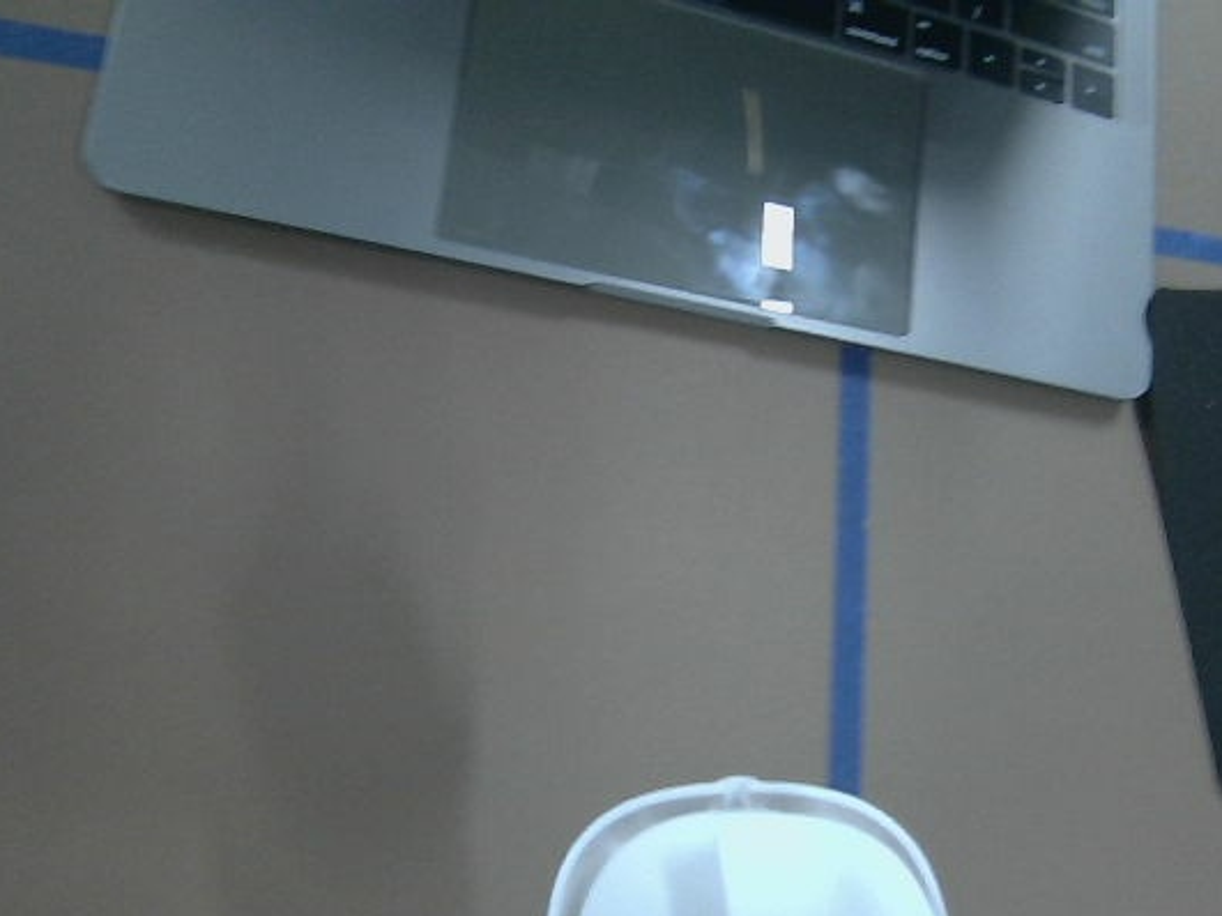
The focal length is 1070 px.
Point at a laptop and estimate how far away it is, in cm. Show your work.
Pixel: (914, 178)
Edge pixels: (103, 185), (1150, 199)
Apparent size = √((1150 − 103)² + (199 − 185)²) = 1047 px
Physical size ≈ 30.6 cm
Depth = focal length × physical size ÷ apparent size = 1070 × 30.6 ÷ 1047 = 31.3 cm
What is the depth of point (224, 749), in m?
0.251
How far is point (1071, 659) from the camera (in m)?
0.319
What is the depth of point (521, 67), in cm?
29.2
